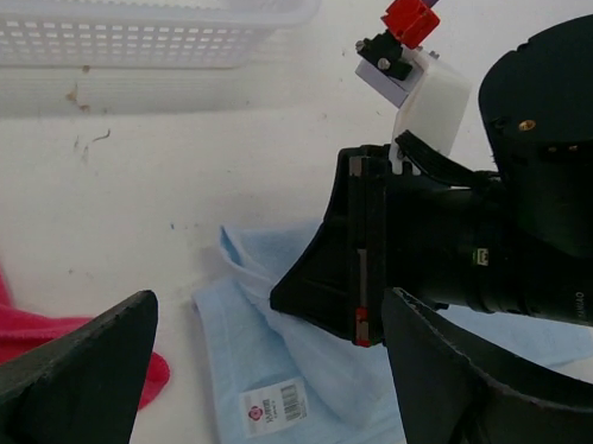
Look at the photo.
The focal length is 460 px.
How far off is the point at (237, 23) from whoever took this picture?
I'd say 31.1 centimetres.
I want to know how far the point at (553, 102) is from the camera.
Maybe 12.8 centimetres.
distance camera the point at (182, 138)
Roughly 38.3 centimetres.
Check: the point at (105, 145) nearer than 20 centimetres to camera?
No.
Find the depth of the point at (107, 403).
Estimated at 10.6 centimetres.
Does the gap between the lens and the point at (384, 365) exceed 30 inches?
No.
